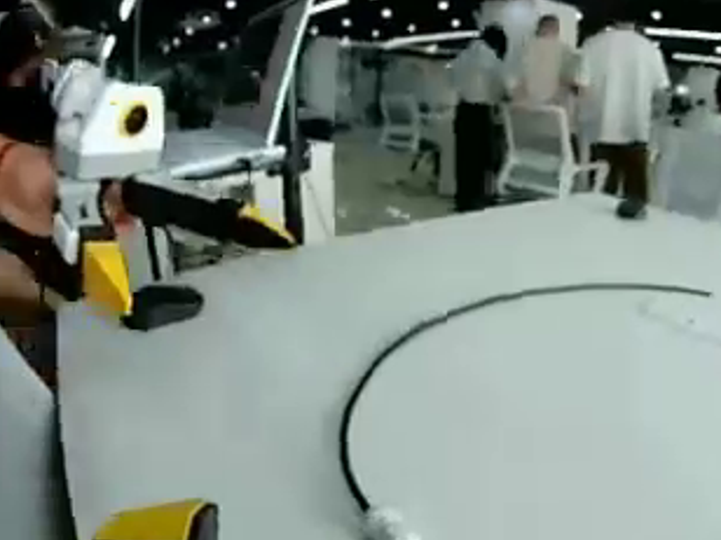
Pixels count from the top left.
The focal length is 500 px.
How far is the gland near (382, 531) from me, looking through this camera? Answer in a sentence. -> Measured from the camera, the gland near (382, 531) is 9.3 in away.
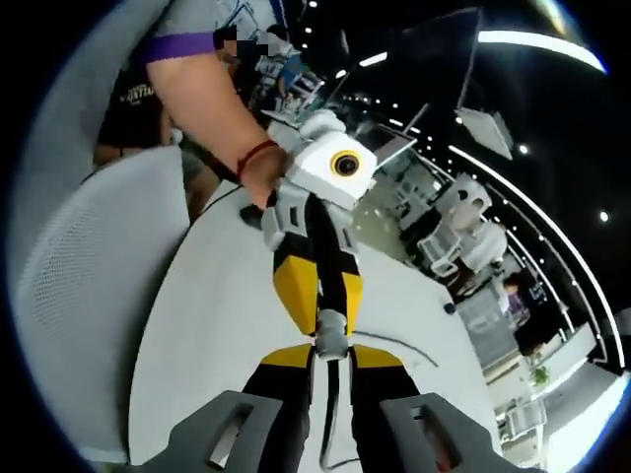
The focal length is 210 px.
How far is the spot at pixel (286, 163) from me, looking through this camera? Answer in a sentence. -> Measured from the camera, the spot at pixel (286, 163) is 7.6 in away.
